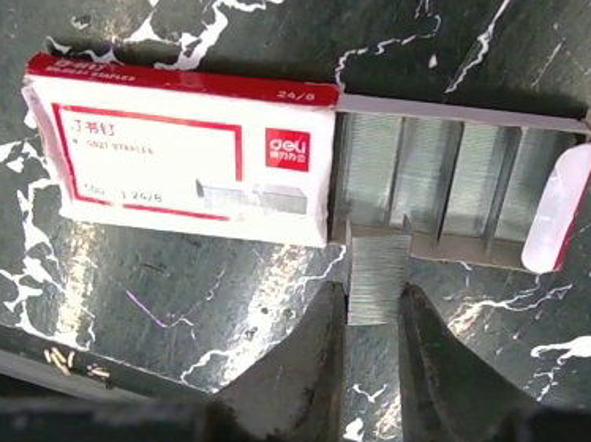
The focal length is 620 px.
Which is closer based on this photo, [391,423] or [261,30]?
[261,30]

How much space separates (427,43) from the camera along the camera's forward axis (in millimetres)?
131

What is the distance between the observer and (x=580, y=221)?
0.150 metres

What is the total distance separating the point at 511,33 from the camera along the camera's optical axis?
126 millimetres

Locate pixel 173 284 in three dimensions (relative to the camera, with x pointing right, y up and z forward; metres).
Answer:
(-0.035, -0.019, 0.188)

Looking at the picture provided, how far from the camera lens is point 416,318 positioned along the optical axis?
4.48 inches

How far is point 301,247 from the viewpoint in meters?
0.171

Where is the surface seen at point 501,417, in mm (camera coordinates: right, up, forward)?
(24, -23, 69)

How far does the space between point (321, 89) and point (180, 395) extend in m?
0.134

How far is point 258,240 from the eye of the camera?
17.3cm

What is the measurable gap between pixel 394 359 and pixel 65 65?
0.122 m

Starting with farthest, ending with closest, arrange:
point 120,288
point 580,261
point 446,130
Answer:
point 120,288 > point 580,261 > point 446,130

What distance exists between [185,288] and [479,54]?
10.8 cm

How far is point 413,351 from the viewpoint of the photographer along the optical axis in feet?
0.322

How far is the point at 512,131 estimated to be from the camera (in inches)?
5.26

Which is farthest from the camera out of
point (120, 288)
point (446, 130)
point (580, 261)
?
point (120, 288)

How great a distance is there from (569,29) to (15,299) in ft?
0.579

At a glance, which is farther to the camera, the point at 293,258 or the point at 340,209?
the point at 293,258

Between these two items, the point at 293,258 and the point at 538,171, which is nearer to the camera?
the point at 538,171

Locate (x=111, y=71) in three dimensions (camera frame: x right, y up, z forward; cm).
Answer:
(-4.0, 3.3, 14.1)

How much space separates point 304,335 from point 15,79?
3.85 inches

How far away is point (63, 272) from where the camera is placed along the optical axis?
0.193 meters

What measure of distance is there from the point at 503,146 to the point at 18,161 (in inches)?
4.84
